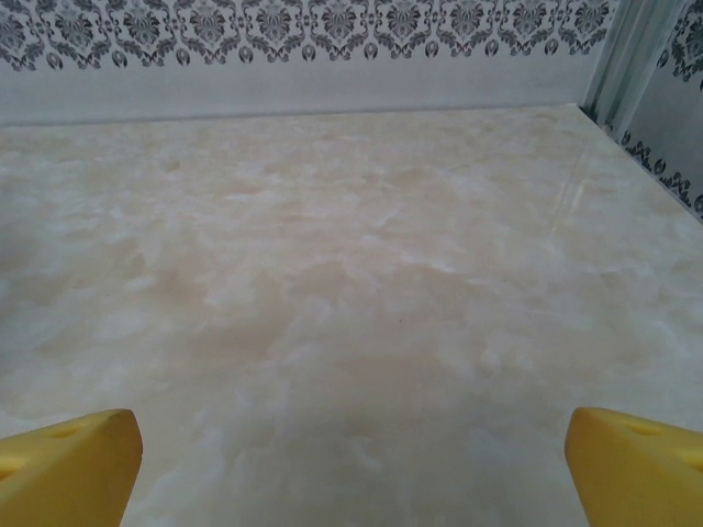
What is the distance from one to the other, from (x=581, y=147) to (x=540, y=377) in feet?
0.80

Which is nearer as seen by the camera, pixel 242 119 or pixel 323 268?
pixel 323 268

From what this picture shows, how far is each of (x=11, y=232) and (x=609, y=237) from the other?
0.39 metres

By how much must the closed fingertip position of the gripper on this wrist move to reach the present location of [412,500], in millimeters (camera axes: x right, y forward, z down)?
(22, 70, 53)

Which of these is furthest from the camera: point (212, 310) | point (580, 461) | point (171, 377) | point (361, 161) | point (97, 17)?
point (97, 17)

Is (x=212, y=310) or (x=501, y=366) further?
(x=212, y=310)

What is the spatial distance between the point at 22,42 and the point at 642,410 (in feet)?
1.79

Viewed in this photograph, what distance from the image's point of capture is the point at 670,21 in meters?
0.38

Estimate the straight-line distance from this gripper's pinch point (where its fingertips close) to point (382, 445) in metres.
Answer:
0.09

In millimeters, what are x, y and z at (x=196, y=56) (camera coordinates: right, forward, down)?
(-148, 408, -202)

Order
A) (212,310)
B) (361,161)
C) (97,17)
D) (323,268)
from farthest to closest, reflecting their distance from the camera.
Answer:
(97,17), (361,161), (323,268), (212,310)

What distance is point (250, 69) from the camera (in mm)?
420

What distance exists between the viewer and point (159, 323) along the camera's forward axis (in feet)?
0.74

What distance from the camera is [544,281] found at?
247 mm

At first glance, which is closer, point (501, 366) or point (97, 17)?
point (501, 366)

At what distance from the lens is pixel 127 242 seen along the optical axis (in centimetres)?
27.5

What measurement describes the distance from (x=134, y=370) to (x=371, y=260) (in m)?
0.14

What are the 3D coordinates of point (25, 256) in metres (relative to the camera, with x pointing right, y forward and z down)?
(-0.203, 0.266, -0.007)

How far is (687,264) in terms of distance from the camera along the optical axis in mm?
257

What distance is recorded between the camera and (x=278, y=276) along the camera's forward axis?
0.25 meters

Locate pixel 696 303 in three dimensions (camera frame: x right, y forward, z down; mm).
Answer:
(189, 234, 19)

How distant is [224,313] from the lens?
0.23m

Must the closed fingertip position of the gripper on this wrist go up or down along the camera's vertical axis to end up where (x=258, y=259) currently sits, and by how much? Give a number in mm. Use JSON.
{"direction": "up", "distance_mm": 40}

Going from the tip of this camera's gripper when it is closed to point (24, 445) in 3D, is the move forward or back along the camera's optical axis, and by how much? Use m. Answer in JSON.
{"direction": "back", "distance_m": 0.020}

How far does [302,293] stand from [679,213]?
10.32 inches

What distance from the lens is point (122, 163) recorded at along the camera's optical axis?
0.35 metres

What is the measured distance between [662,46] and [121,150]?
0.49 metres
